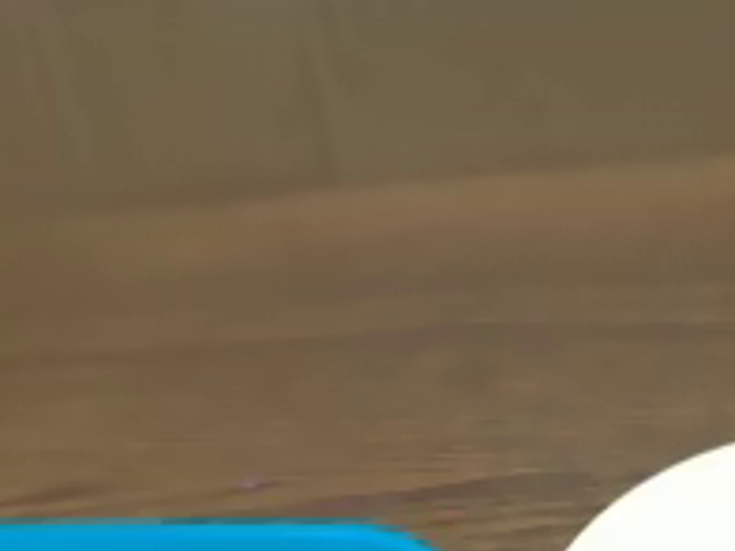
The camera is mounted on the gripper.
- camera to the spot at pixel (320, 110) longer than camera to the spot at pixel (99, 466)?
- yep
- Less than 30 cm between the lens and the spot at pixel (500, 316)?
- nope
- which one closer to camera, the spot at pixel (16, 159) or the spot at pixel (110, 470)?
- the spot at pixel (110, 470)
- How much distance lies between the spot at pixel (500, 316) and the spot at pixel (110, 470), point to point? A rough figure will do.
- around 16 cm
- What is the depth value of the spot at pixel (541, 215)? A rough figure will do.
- around 57 cm
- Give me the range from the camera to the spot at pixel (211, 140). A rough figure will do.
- around 66 cm
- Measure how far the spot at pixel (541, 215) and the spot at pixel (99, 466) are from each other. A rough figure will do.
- around 24 cm
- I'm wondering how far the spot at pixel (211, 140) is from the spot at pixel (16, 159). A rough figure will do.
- around 12 cm
